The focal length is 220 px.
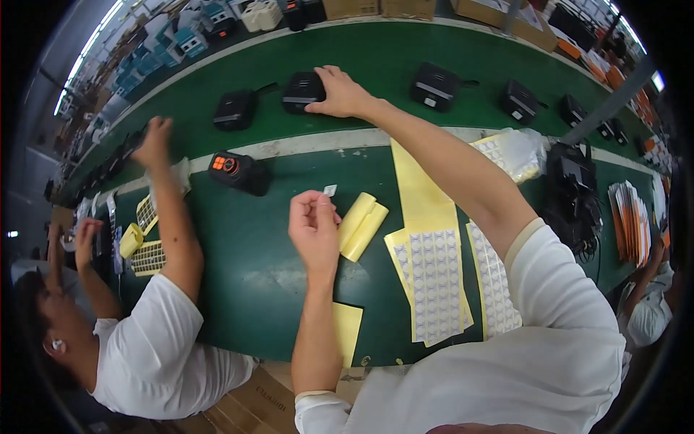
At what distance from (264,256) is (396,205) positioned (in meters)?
0.248

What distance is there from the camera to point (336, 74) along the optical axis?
337 mm

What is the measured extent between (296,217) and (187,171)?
13.97 inches

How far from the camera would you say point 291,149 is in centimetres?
40.5

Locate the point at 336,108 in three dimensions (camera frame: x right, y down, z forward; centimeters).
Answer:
(-1.5, -17.1, 32.5)

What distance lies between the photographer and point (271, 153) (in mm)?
410

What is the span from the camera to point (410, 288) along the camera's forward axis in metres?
0.338

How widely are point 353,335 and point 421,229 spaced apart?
0.687 feet

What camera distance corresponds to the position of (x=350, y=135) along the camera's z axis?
40.1 centimetres

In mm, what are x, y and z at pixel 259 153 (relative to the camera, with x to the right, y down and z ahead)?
(-175, -125, 413)

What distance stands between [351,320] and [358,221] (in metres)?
0.162

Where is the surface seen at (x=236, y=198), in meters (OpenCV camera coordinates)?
(-0.220, -0.035, 0.404)

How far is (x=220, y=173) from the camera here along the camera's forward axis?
0.325 m

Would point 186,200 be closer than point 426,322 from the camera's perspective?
No

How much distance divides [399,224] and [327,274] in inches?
5.69

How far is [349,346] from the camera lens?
1.080ft

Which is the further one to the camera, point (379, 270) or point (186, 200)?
point (186, 200)

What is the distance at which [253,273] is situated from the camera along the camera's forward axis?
1.205 ft

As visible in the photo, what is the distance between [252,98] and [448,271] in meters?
0.539

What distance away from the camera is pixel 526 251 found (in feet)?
0.525

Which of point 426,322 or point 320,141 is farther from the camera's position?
point 320,141
